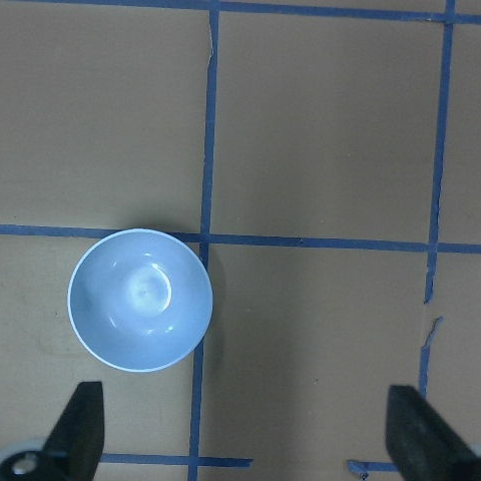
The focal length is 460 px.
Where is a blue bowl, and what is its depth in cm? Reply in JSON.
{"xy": [139, 298], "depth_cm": 48.9}
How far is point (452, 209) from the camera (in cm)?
48.8
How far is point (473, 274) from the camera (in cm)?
49.2
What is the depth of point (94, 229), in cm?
49.1
